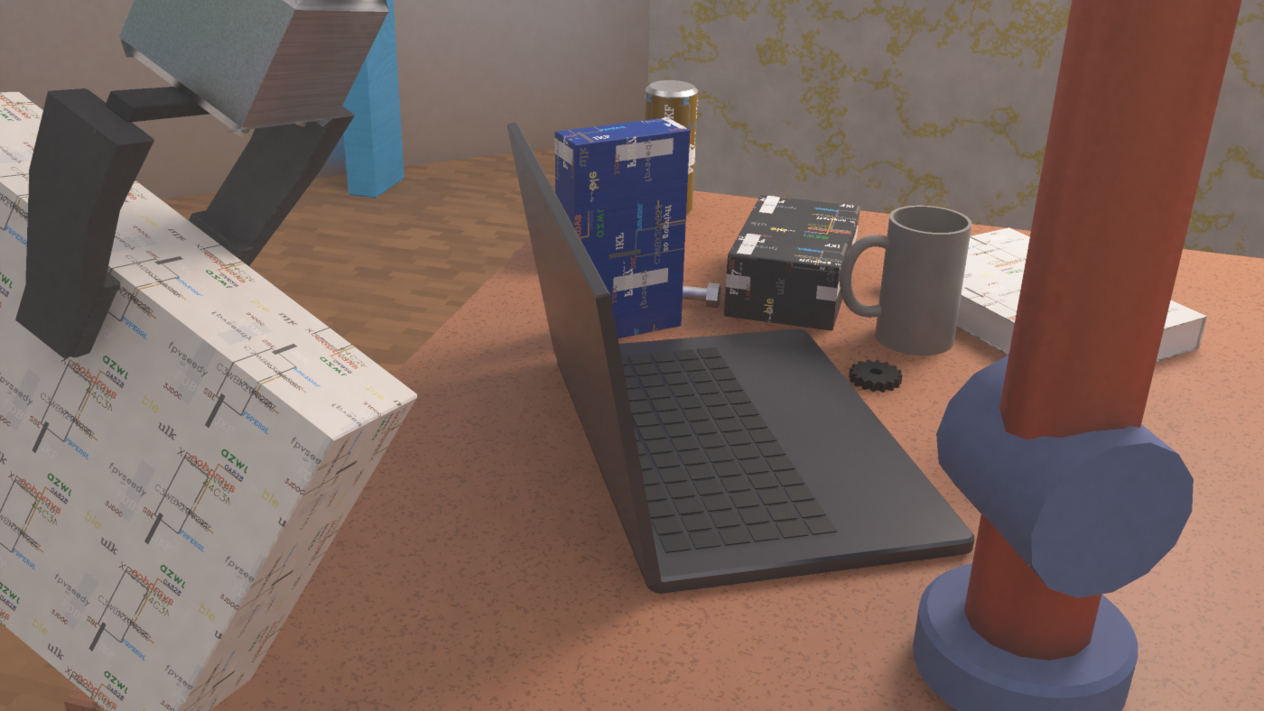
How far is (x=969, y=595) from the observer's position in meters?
0.685

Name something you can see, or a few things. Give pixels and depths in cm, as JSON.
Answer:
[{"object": "gear", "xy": [875, 375], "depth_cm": 99.9}, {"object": "box", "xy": [630, 214], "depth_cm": 101.8}]

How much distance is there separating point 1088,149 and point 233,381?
0.364 metres

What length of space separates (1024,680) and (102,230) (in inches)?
19.05

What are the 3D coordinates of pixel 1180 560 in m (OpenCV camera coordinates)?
(0.345, 0.129, 0.800)

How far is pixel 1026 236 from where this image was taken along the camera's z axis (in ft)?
3.983

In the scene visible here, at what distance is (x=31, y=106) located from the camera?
1.680 ft

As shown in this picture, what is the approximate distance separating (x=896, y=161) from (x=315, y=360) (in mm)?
1246

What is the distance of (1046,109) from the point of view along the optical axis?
1525mm

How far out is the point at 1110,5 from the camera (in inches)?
20.49

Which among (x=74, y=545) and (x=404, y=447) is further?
(x=404, y=447)

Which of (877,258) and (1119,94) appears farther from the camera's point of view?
(877,258)

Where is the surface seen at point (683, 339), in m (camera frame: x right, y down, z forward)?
(0.042, -0.013, 1.039)

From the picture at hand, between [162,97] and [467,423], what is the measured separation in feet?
1.766

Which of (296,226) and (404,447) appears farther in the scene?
(296,226)

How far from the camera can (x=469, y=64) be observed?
3754 millimetres

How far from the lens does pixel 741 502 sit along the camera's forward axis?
2.705ft

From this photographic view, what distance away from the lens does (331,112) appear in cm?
46.0
